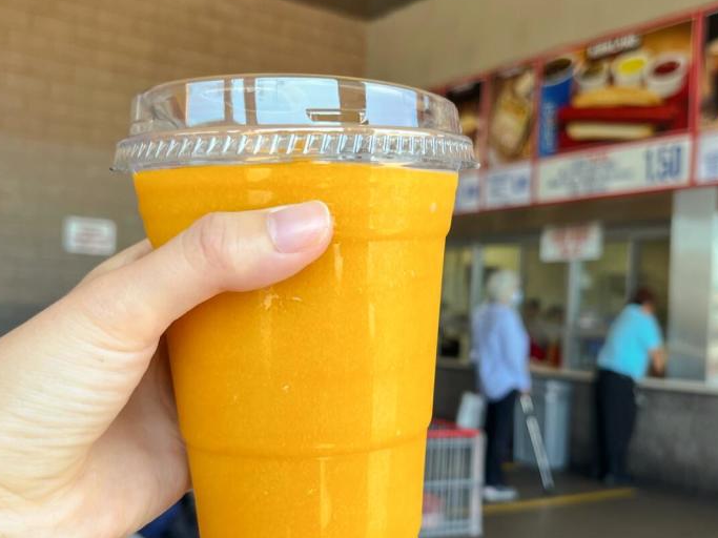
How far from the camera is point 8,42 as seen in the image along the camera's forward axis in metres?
8.17

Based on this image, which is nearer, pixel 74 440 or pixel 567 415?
pixel 74 440

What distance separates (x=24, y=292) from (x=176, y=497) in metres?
7.89

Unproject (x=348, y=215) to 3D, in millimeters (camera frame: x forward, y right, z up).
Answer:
(674, -8, 42)

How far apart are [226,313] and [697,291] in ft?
22.8

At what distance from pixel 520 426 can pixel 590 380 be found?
78 centimetres

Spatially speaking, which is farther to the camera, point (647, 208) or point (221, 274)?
point (647, 208)

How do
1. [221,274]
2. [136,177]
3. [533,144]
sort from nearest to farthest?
[221,274]
[136,177]
[533,144]

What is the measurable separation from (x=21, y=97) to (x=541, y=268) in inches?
213

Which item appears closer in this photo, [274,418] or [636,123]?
[274,418]

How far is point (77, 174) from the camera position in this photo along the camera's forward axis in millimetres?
8585

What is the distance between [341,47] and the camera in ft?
33.1

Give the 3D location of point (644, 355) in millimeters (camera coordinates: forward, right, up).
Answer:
(6980, 2399, -728)

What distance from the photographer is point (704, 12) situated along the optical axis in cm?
664

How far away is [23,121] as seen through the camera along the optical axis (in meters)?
8.31

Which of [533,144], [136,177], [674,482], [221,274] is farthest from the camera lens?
[533,144]

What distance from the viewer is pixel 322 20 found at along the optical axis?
9.88 meters

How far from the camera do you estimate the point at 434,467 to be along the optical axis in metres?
3.93

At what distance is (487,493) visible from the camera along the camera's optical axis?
253 inches

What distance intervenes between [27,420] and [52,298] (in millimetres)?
8120

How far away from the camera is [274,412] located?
27.3 inches

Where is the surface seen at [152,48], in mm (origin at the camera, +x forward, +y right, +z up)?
(8887, -2106, 2259)

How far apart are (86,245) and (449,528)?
19.0 ft
